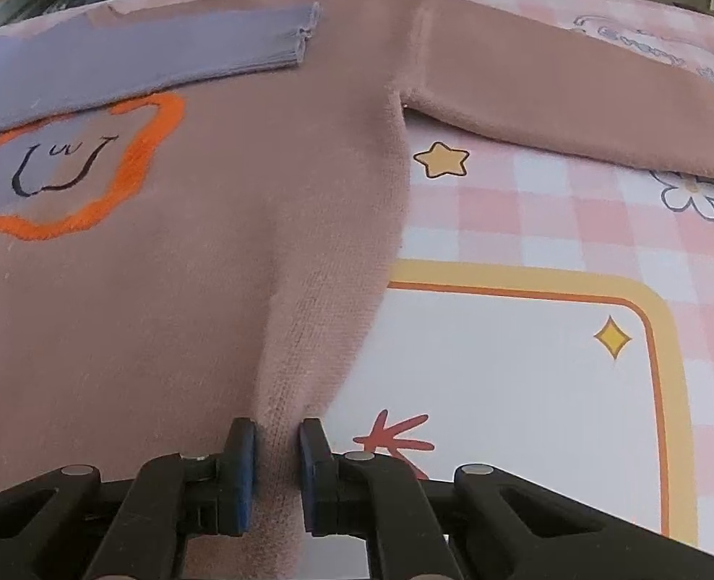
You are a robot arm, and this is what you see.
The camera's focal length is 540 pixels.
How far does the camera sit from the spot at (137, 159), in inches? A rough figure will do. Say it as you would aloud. Ten inches
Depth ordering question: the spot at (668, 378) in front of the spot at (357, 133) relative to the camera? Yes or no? Yes
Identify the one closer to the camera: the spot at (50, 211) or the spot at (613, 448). The spot at (613, 448)
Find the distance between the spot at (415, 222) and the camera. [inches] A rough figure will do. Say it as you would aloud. Nine inches
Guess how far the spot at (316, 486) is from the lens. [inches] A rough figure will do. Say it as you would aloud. Four inches
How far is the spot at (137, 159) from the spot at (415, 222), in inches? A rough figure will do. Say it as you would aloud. Six inches
